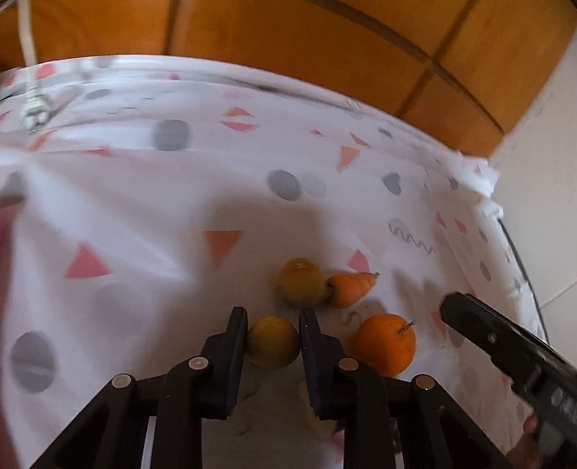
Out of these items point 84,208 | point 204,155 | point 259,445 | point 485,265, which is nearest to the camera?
point 259,445

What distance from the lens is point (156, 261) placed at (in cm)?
12.3

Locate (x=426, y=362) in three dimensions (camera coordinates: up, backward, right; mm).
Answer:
(-95, -155, 107)

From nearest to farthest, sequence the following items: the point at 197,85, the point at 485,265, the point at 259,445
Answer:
1. the point at 259,445
2. the point at 197,85
3. the point at 485,265

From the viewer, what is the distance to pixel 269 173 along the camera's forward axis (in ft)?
0.669

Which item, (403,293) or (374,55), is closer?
(403,293)

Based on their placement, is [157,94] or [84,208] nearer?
[84,208]

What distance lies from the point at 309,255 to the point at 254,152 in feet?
0.323

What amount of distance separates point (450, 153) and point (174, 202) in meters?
0.514

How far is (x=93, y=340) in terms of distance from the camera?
3.37 inches

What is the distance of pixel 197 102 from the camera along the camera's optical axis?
8.78 inches

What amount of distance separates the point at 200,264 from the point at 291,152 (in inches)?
5.24

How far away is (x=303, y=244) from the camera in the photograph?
0.176 metres

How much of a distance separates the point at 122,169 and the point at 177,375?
14.3 cm

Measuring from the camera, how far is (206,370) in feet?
0.231

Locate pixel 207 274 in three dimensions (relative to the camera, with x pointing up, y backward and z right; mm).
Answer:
(-22, -133, -44)

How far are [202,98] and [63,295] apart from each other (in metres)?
0.226

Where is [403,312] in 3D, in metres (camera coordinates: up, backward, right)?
(-0.058, -0.175, 0.089)

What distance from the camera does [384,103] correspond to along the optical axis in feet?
1.219

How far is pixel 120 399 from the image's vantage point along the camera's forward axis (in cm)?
5.0

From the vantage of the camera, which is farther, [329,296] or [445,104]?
[445,104]

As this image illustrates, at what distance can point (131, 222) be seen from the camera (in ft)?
0.419

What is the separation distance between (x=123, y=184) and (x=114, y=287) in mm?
71
